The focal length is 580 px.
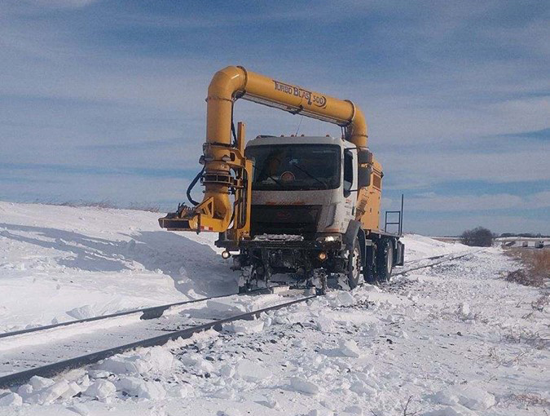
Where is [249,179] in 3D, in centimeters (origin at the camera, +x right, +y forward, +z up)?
(-51, 1186, 57)

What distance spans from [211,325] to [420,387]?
2.95 metres

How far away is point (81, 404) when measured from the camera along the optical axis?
398 centimetres

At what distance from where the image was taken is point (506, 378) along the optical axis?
552 centimetres

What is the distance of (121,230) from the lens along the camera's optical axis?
1811 cm

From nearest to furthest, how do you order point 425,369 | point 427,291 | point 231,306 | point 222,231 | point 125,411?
1. point 125,411
2. point 425,369
3. point 231,306
4. point 222,231
5. point 427,291

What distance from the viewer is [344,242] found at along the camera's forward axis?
474 inches

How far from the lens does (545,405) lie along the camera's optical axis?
4.64 metres

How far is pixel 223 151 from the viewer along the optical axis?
11430 millimetres

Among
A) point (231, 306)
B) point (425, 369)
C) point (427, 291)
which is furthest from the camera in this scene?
point (427, 291)

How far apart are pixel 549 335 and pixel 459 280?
429 inches

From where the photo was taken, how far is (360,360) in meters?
5.87

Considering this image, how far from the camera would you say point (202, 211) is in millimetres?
11211

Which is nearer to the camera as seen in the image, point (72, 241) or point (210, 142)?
point (210, 142)

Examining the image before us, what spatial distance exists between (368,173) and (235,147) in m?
2.98

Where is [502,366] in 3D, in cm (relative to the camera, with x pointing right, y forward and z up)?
(234, 601, -163)

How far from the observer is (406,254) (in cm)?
4044

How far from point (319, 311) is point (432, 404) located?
14.7 ft

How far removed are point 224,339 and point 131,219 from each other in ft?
53.4

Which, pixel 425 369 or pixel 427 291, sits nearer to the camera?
pixel 425 369

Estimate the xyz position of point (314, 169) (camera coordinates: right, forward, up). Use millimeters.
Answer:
(809, 12078, 800)

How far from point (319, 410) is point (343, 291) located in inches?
292
